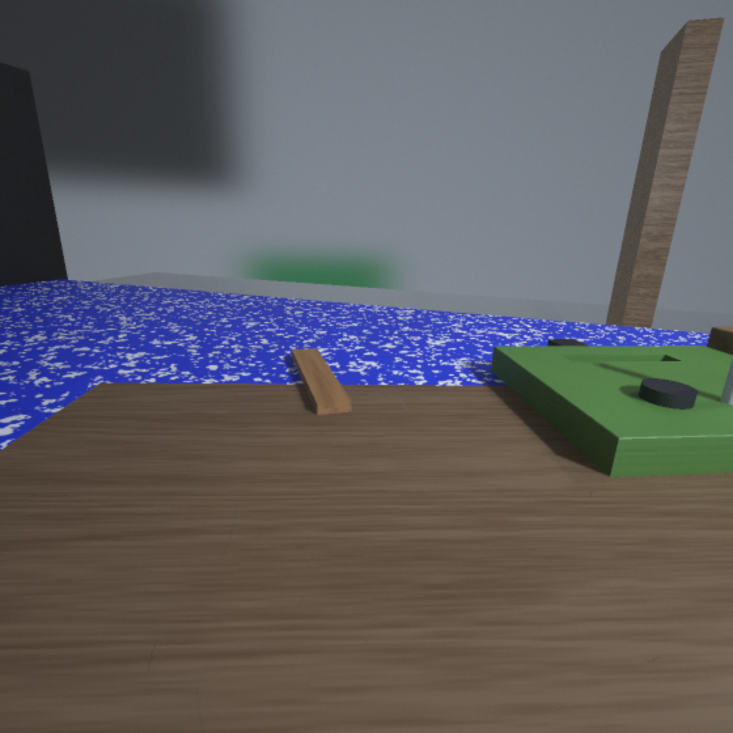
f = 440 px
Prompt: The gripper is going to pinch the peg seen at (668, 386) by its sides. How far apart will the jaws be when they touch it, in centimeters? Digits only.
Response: 2.6

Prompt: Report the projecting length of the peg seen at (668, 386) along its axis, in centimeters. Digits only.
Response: 0.8

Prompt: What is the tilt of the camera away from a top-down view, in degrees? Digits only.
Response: 71

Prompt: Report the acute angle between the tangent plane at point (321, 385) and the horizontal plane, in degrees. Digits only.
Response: 0

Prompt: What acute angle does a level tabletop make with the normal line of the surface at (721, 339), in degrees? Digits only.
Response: 0

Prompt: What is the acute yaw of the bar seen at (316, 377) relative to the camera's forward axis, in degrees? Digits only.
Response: 17

